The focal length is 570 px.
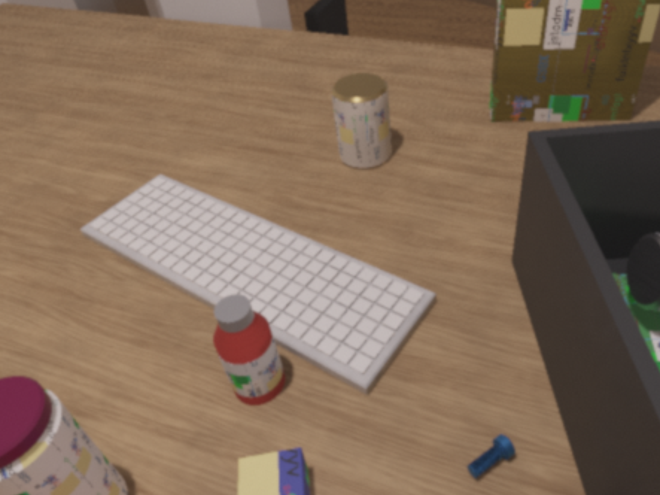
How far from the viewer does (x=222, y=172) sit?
80.9cm

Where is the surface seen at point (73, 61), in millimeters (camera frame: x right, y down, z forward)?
(-502, -367, 1142)

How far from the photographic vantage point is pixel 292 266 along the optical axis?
2.077 feet

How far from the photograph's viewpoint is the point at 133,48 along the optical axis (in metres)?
1.160

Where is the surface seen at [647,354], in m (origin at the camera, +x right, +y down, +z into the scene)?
(0.188, 0.063, 0.325)

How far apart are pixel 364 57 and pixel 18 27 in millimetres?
830

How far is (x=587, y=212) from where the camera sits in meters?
0.552

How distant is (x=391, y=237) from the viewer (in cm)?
67.0

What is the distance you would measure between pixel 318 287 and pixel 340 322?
53mm

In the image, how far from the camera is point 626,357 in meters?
0.332

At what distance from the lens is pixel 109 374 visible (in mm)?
581

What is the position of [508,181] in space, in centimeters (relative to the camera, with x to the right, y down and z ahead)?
(23.4, -8.7, 71.9)

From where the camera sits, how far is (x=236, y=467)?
1.621ft

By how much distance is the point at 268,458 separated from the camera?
0.455 metres

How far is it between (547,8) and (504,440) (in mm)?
537
